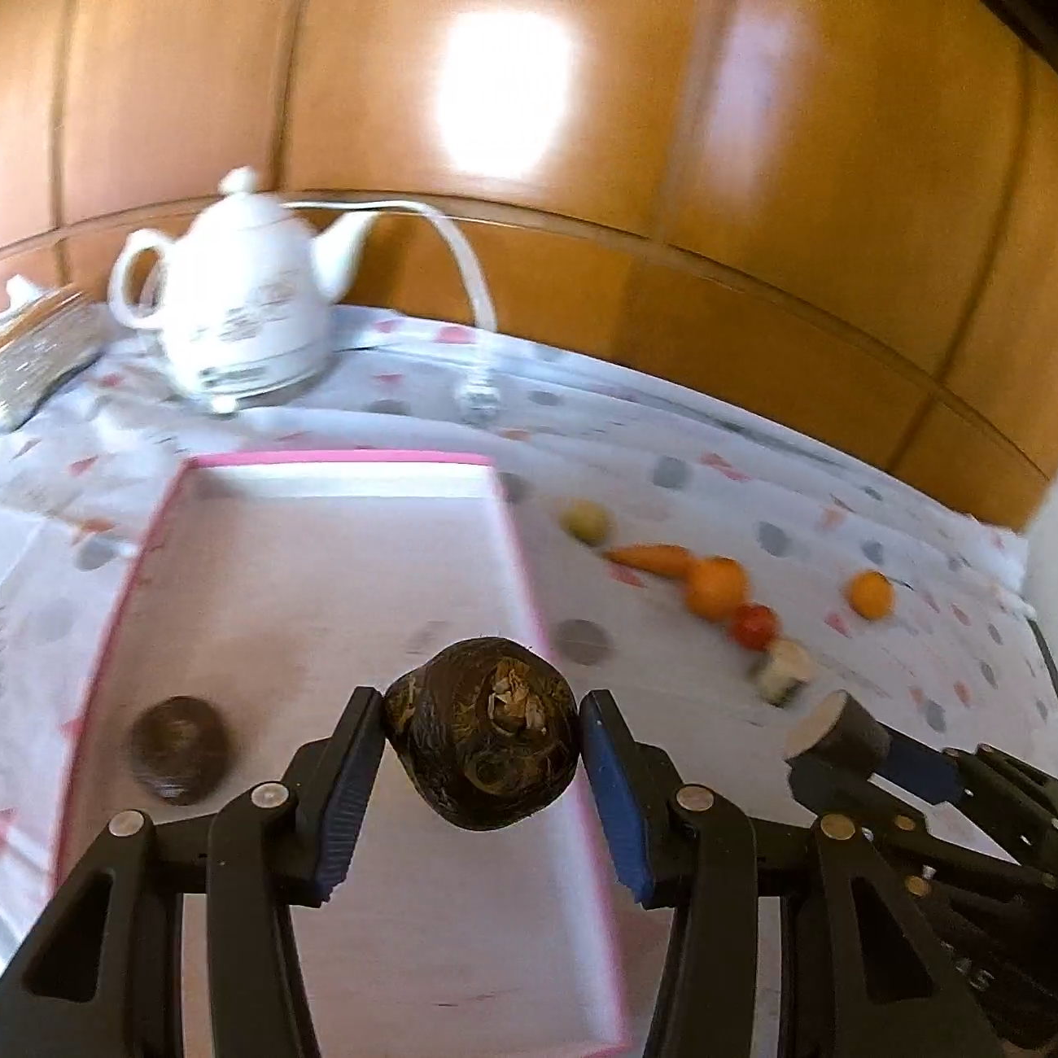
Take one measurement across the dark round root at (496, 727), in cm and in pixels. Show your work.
Actual size ≈ 4.3 cm
Edge pixels: (408, 776), (569, 687)
Size in pixels = sqrt((569 - 408)^2 + (776 - 687)^2) = 184 px
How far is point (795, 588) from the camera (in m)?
0.314
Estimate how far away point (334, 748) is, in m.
0.090
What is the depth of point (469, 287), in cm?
43.5
